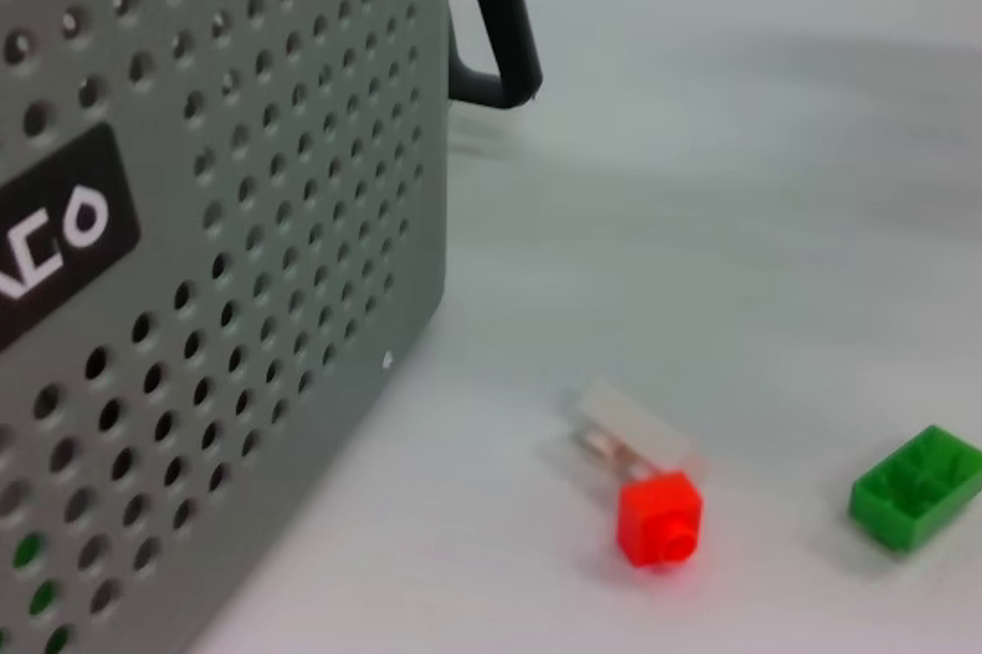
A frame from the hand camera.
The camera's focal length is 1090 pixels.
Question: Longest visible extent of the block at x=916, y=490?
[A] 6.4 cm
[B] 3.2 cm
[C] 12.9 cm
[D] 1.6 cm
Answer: [B] 3.2 cm

